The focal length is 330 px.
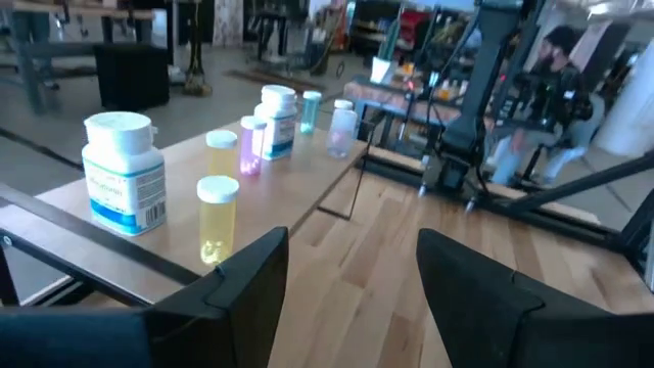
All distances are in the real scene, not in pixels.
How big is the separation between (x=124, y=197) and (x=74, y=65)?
4247mm

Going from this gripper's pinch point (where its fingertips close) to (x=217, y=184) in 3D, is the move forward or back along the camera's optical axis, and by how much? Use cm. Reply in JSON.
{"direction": "forward", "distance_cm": 10.5}

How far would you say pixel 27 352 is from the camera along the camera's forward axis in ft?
0.113

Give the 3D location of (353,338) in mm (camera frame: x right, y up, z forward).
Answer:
(27, -172, 375)

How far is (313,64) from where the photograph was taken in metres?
4.785

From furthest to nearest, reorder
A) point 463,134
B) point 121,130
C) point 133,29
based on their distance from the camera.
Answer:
point 133,29, point 463,134, point 121,130

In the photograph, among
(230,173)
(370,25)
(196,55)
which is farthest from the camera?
(370,25)

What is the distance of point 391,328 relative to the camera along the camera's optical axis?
1.304 feet

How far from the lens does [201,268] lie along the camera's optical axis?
231mm

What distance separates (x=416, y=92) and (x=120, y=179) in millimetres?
1726

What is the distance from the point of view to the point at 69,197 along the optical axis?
27.0 centimetres

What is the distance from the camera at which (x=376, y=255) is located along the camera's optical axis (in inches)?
20.29

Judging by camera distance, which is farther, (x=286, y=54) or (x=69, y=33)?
(x=286, y=54)

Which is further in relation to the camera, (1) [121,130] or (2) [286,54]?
(2) [286,54]

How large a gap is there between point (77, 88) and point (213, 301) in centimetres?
408.3

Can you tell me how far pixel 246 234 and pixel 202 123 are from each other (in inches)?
119.26

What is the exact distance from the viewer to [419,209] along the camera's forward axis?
674 millimetres

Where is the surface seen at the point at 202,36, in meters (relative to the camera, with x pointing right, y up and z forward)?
(-1.695, 2.017, 4.401)

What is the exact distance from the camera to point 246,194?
0.325 meters

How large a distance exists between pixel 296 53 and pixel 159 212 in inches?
193.93

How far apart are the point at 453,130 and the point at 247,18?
5160 mm

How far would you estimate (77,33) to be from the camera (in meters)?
3.193

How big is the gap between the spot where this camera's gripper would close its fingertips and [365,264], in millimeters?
398

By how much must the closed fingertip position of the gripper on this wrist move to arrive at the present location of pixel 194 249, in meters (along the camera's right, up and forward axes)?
(-0.110, -0.028, 0.135)

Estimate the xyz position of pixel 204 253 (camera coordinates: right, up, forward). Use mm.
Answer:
(-86, -46, 229)

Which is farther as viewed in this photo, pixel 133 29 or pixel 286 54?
pixel 286 54

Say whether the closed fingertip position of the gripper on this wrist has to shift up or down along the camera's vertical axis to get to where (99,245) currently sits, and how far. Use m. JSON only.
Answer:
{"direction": "down", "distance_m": 0.022}
